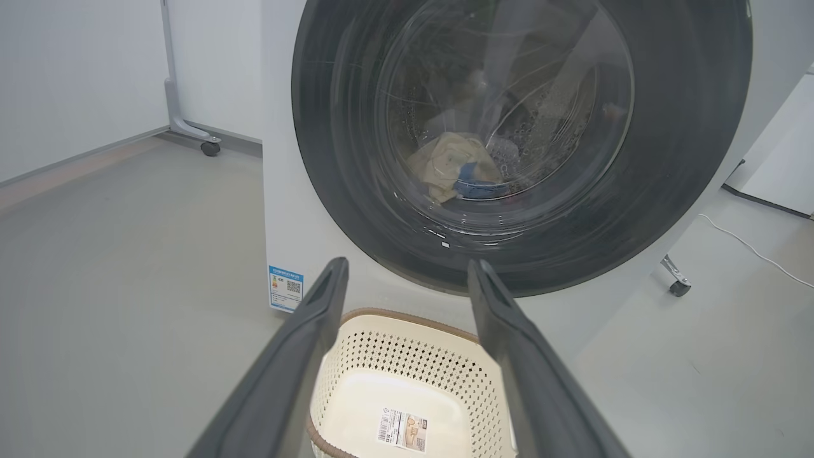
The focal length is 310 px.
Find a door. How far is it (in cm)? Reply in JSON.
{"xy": [668, 159], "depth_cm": 32.7}
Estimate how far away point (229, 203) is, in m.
0.90
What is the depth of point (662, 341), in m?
0.80
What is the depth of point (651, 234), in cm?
36.0
